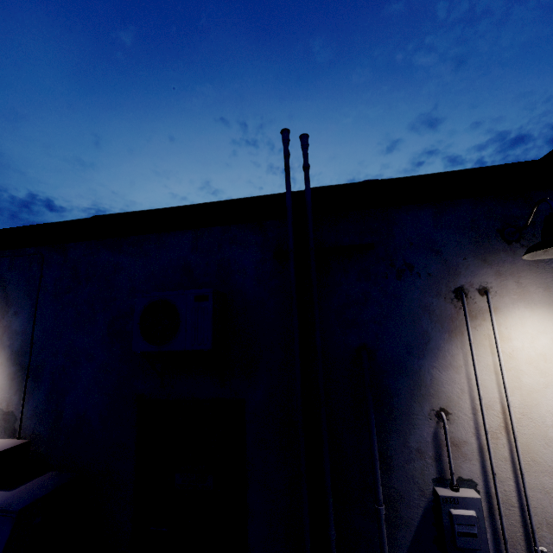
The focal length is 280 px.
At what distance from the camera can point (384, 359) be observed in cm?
251

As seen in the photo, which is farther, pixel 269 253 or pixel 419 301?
pixel 269 253

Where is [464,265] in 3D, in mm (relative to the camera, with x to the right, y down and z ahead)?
(1720, -99, 2531)

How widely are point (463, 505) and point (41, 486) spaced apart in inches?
144

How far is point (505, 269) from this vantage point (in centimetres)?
246

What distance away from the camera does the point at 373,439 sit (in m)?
2.29

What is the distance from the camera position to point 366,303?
2627mm

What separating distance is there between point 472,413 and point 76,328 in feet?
13.3

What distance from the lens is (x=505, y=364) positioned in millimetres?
2328

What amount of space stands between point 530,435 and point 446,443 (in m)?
0.64

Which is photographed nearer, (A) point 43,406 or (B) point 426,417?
(B) point 426,417

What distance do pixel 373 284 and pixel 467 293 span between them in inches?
31.5

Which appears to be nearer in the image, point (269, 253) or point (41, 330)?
point (269, 253)

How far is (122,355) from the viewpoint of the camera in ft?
9.82

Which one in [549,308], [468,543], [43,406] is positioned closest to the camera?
[468,543]

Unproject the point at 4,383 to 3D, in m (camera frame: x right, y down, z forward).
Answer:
(-3.14, 1.23, 3.20)

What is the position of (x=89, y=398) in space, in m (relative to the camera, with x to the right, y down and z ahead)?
(-2.01, 1.31, 2.97)

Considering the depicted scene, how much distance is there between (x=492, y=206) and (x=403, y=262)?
96cm

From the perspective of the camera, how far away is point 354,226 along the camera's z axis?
2.79 metres

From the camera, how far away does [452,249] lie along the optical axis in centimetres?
258

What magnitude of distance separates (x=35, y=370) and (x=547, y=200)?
16.9ft

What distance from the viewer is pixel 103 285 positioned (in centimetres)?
320

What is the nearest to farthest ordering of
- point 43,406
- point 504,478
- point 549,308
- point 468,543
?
point 468,543 → point 504,478 → point 549,308 → point 43,406
